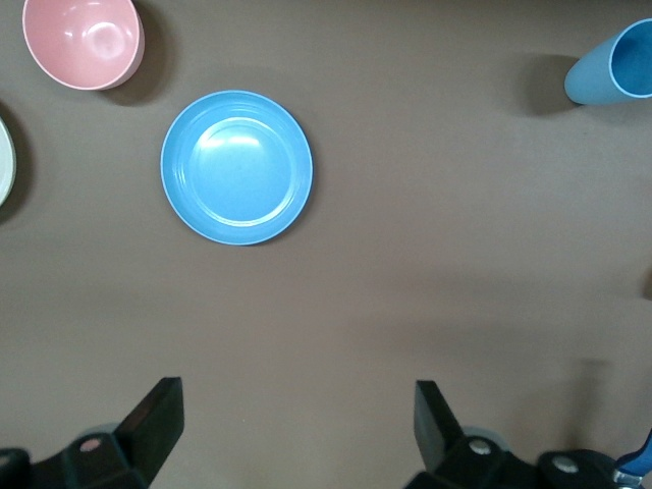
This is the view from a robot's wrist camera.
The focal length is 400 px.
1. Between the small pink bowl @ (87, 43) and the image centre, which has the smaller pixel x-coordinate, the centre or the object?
the object
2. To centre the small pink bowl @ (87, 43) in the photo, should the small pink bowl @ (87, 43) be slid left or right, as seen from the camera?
right
